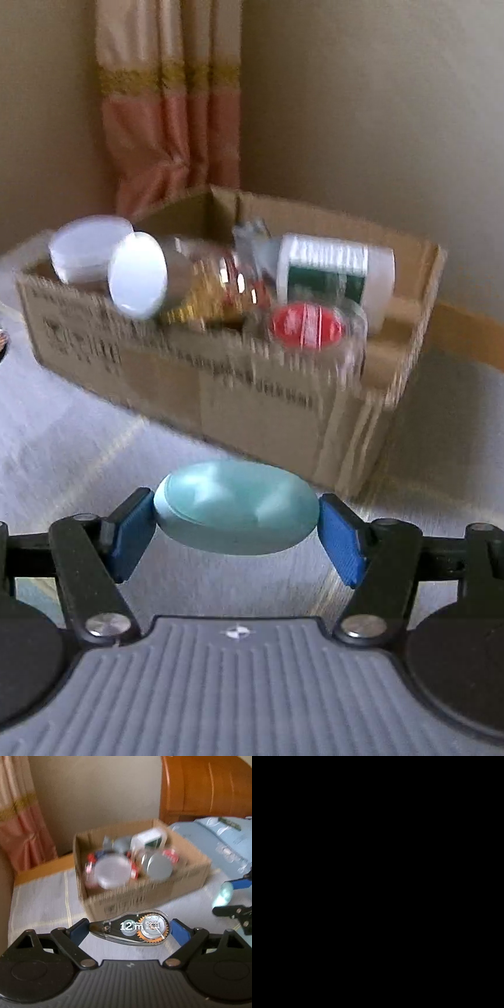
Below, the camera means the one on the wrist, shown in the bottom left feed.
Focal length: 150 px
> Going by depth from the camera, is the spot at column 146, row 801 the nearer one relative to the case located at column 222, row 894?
No
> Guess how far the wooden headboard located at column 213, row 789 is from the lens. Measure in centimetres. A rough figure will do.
Around 69cm
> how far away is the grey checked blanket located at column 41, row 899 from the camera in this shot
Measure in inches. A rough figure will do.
Around 11in
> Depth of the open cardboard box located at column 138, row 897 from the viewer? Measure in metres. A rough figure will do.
Around 0.23m
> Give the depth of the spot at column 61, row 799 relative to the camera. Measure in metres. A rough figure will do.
Around 0.69m
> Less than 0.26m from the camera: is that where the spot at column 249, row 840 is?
No
